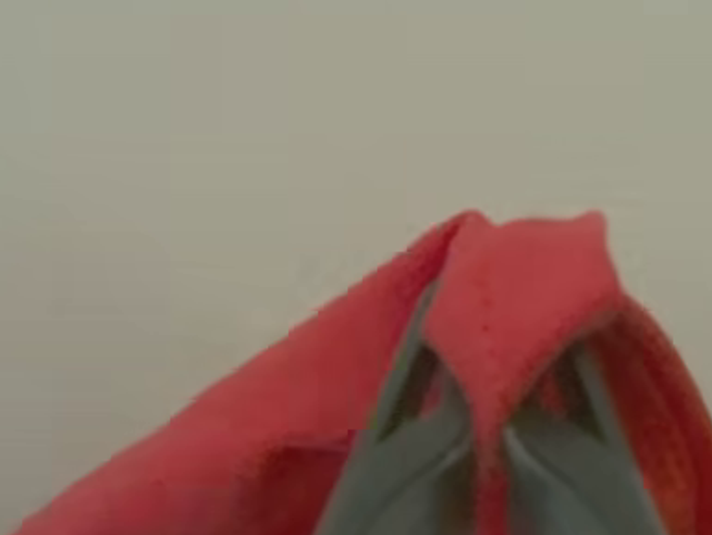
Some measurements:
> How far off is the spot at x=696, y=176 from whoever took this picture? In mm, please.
approx. 279 mm
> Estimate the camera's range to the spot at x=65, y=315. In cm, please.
approx. 34 cm
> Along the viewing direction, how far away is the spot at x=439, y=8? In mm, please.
approx. 287 mm
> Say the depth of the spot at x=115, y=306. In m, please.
approx. 0.34 m
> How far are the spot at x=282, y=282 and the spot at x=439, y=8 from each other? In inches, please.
approx. 4 in
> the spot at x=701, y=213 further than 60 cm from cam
no
